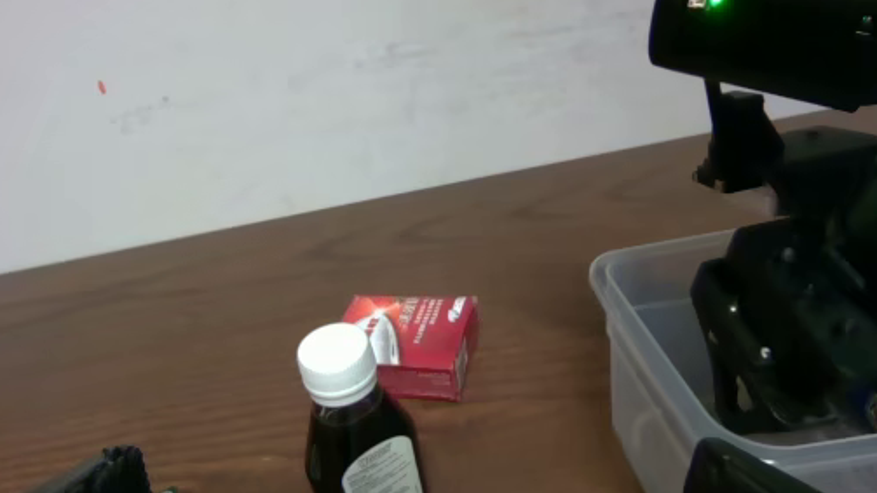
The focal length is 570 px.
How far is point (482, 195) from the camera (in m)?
0.58
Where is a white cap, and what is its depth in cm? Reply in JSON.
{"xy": [335, 351], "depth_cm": 22.1}
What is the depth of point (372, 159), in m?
0.59
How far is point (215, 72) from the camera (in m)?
0.53
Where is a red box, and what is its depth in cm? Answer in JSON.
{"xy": [421, 328], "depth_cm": 35.0}
